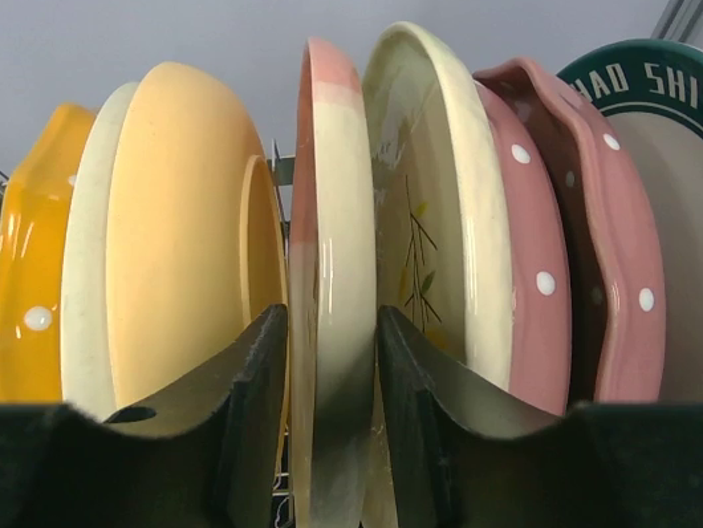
Which of the spot at 525,315 and the spot at 480,422 is the camera farther from? Reply in plain English.
Of the pair the spot at 525,315 and the spot at 480,422, the one farther out is the spot at 525,315.
Which of the spot at 269,390 and the spot at 661,349 is the camera farther from? Reply in plain English.
Of the pair the spot at 269,390 and the spot at 661,349, the one farther out is the spot at 661,349.
Which of the spot at 332,425 and the spot at 17,256 is the camera farther from? Reply in plain English.
Of the pair the spot at 332,425 and the spot at 17,256, the one farther out is the spot at 17,256.
Camera distance of the spot at 391,325? Roughly is fine. Reply in plain English.
The camera sees the spot at 391,325 at a depth of 12cm.
